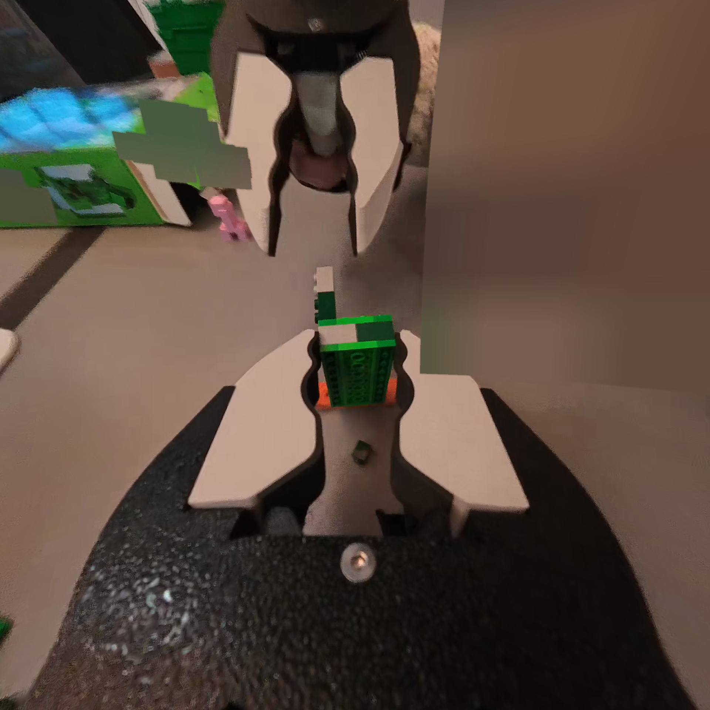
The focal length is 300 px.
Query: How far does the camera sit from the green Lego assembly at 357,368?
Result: 13.6 centimetres
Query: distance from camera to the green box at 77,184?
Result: 30.1 centimetres
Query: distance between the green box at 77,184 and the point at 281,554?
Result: 42.2 centimetres
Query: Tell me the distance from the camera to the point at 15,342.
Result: 24.7 centimetres
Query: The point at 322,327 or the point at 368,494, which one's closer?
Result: the point at 322,327
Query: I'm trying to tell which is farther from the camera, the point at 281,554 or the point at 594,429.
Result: the point at 594,429
